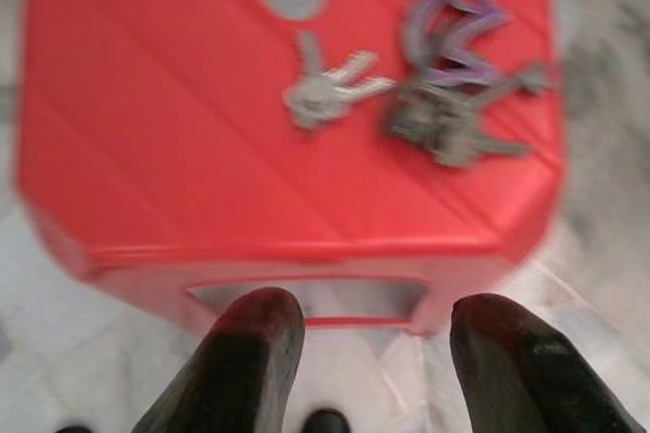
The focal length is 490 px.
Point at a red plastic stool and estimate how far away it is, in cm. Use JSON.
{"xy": [174, 189], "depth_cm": 22.3}
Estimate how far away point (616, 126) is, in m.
0.710
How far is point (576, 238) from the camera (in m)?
0.684
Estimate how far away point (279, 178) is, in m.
0.224
